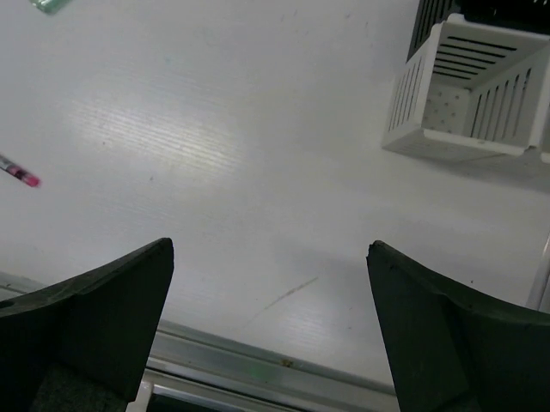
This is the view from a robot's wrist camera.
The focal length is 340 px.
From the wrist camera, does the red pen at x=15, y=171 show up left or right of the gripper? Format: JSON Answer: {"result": "left"}
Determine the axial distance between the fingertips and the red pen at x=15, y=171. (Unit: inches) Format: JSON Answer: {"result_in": 6.2}
